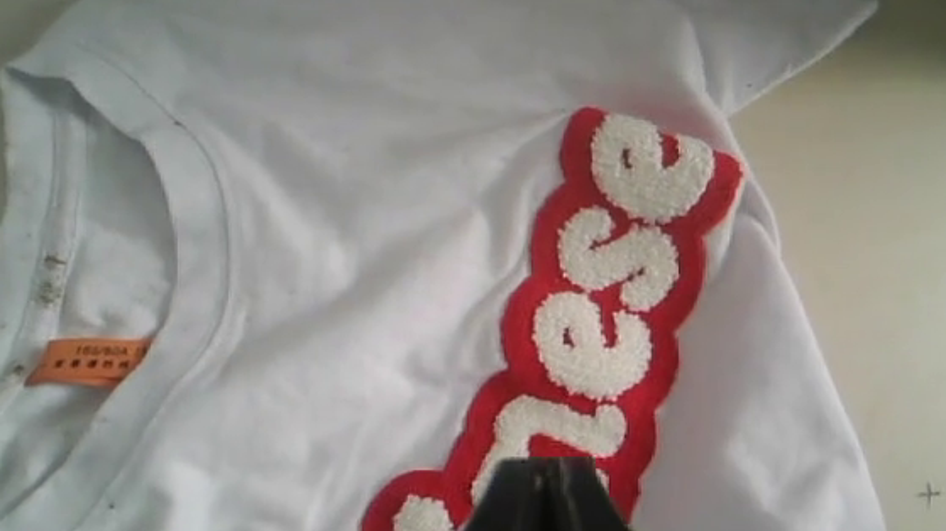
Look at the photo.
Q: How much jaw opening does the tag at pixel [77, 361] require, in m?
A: 0.015 metres
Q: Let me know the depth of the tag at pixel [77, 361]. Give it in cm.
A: 27.6 centimetres
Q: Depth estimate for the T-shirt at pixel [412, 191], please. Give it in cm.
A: 30.6 centimetres
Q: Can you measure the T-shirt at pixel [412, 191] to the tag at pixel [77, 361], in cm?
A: 12.4 centimetres
